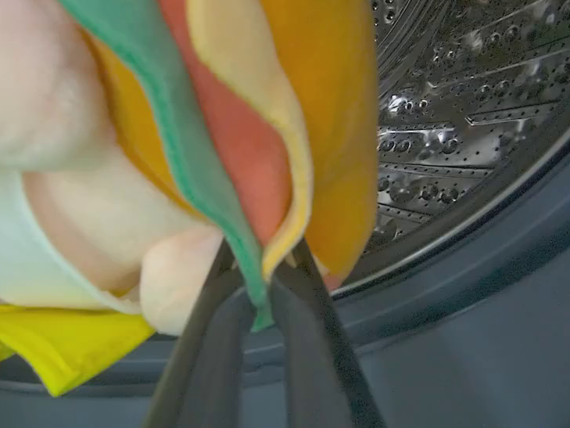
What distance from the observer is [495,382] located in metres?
0.131

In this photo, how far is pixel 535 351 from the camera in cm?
12.8

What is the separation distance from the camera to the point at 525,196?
0.154 meters

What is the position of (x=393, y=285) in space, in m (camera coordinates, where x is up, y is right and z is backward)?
(-0.032, 0.048, -0.176)

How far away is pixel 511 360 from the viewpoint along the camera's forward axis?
13.2cm

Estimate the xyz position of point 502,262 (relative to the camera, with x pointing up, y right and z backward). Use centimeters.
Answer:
(-1.9, 8.3, -15.1)

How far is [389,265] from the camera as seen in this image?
18.3cm

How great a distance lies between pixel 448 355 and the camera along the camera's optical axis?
147 mm

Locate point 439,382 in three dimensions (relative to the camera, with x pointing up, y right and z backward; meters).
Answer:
(-0.060, 0.055, -0.141)

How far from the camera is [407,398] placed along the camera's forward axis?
0.468 ft

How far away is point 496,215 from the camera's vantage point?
162mm

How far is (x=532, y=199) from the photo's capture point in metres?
0.151
